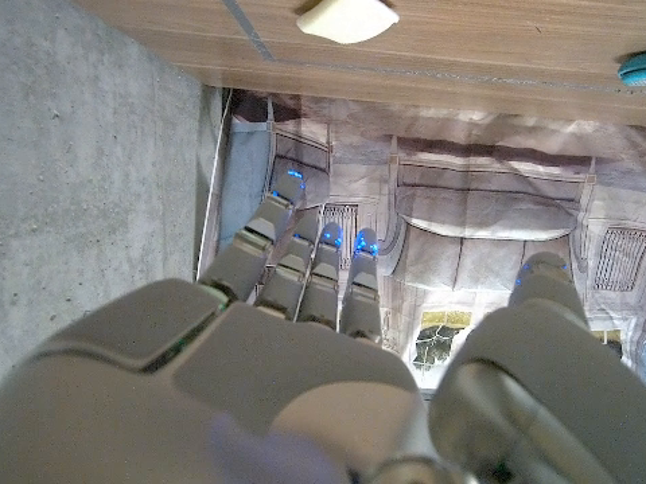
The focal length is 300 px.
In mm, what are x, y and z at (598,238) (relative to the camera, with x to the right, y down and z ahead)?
(837, -10, 853)

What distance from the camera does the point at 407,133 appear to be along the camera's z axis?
0.806 metres

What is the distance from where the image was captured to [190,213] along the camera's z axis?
83.3 centimetres

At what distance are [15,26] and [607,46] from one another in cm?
71.8

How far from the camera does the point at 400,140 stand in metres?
0.801

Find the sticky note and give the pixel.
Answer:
[347, 18]

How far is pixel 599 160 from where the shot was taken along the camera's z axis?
0.809 meters

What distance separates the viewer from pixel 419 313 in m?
0.855

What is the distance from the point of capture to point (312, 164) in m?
0.854

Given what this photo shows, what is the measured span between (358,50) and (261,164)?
0.434 meters

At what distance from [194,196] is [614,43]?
0.873 metres

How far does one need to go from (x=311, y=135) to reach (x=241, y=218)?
289 mm

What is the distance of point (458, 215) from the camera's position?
2.614ft

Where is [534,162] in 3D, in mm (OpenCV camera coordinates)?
(584, -203, 792)

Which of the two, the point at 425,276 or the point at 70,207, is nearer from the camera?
the point at 70,207

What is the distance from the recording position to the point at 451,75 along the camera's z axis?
0.546 metres

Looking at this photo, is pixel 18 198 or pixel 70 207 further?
pixel 70 207

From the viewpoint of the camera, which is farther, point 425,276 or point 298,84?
point 425,276
